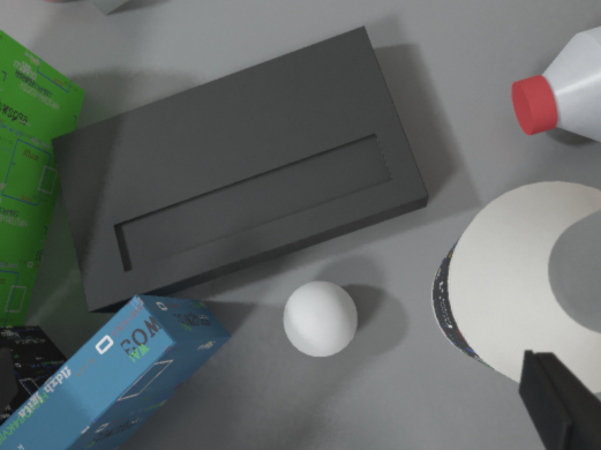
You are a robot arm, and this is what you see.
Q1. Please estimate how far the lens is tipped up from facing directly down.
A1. About 12°.

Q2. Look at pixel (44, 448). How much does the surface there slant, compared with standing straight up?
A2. About 90°.

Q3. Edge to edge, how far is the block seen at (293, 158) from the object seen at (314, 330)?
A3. About 22 mm.

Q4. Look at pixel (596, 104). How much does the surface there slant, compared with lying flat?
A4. About 48°.

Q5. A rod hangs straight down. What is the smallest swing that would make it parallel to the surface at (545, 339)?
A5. About 28°.

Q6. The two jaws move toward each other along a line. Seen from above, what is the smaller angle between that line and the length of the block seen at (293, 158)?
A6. About 18°.

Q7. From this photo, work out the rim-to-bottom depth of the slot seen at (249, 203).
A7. About 4 mm.

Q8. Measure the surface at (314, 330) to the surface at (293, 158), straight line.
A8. About 93 mm.

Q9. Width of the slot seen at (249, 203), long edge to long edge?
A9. About 28 mm.

